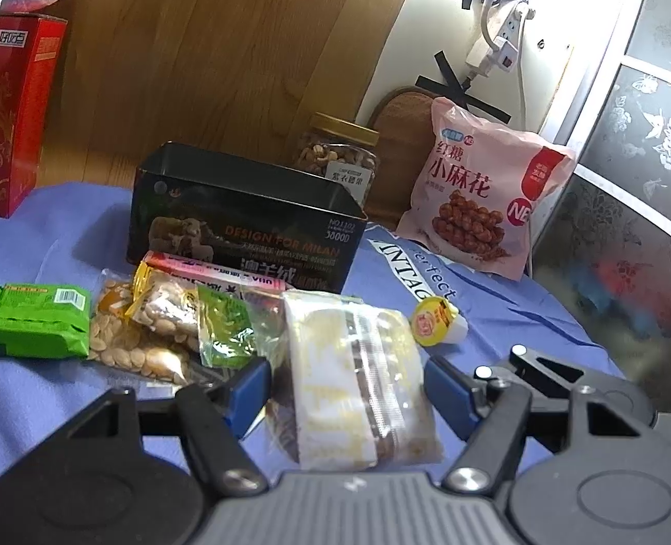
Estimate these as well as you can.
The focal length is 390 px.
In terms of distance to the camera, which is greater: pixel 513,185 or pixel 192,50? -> Probably pixel 513,185.
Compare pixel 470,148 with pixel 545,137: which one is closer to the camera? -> That would be pixel 470,148.
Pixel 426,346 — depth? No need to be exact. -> That's 353mm.
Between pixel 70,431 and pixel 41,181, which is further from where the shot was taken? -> Pixel 41,181 is the farther one.
